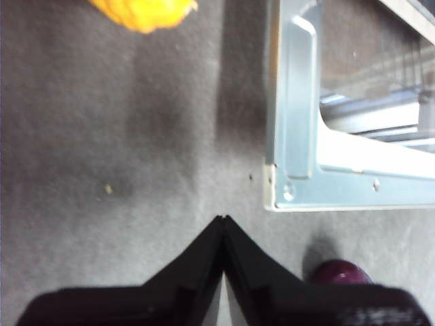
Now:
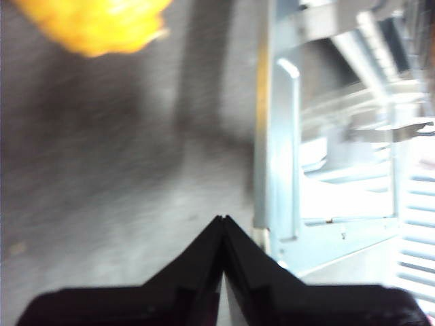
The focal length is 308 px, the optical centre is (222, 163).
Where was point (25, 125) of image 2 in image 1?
[105, 95]
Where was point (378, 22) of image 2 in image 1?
out of view
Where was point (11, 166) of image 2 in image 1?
[98, 125]
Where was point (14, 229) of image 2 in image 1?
[105, 175]
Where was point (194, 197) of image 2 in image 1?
[249, 158]
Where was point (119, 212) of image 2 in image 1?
[183, 167]
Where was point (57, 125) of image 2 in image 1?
[127, 94]
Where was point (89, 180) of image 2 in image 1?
[156, 139]
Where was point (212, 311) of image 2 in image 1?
on the gripper
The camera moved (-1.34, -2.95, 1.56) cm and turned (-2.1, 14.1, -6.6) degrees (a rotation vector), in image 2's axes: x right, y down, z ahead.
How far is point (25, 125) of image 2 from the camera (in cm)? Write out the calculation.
Same point in image 1: (105, 95)
Lens distortion: small
Without the rotation = (105, 95) rotated by (2.1, -14.1, 6.6) degrees = (17, 53)
Shift in y = 53 - 125 = -72 px
Pixels from centre = 53 - 163 = -110 px
Depth = (focal length * move down - pixels from centre * move ahead) / shift = (308 * (-2.95) - (-110) * 1.56) / (-72) = (-908.6 - (-171.6)) / (-72) = -737 / (-72) = 10.2 cm
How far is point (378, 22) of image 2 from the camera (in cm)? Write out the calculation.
Same point in image 1: out of view, so can't triangulate
Depth by eye ~ 22.3 cm
